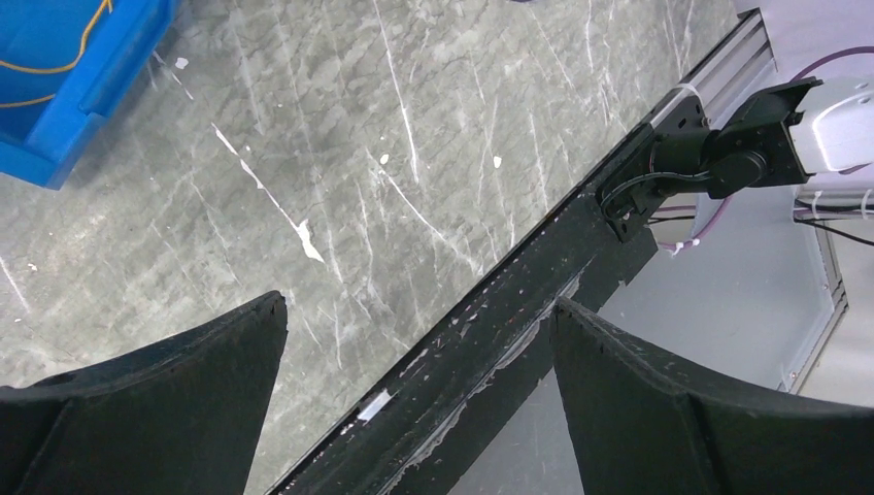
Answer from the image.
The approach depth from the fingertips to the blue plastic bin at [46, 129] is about 3.3 in.
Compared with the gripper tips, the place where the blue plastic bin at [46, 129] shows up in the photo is higher.
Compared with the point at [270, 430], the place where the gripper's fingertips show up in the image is higher.
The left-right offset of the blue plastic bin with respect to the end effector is 6.7 in left.
